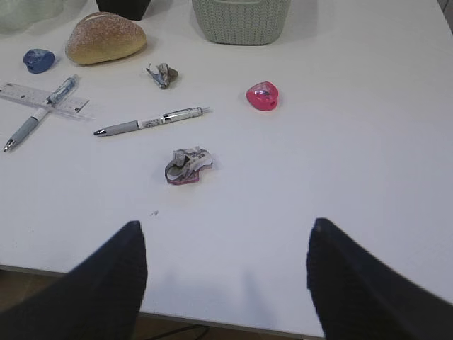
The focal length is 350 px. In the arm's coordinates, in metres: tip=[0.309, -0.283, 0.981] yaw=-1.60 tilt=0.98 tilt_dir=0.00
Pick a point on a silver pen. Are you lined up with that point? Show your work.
Silver pen: at (134, 125)
Where the gripper would land if it went straight down: (231, 316)
Offset right in the picture ~ -0.119 m
Offset up in the picture ~ 0.226 m
Picture right, in the arm's axes = (cos(yaw), sin(yaw)) = (cos(-1.60), sin(-1.60)) = (-0.029, -1.000)
Picture up, in the arm's axes = (-sin(yaw), cos(yaw)) = (1.000, -0.029)
Move = offset right * picture right + offset up * picture up = -0.119 * (-0.029, -1.000) + 0.226 * (1.000, -0.029) = (0.229, 0.112) m
Target = tip + move = (0.309, -0.283) + (0.229, 0.112) = (0.538, -0.171) m
Distance to move = sqrt(0.229**2 + 0.112**2) = 0.255 m
Lined up (within 0.02 m)? 0.255 >= 0.02, so no
